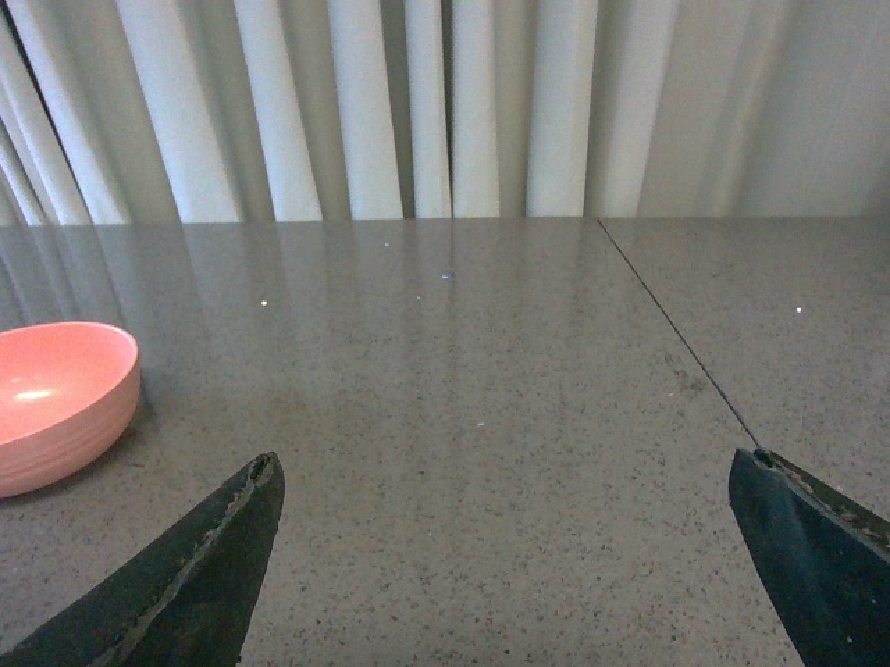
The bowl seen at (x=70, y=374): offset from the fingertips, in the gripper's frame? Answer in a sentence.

It's 264mm to the left, 137mm down and 235mm forward.

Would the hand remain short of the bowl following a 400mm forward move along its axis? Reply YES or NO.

NO

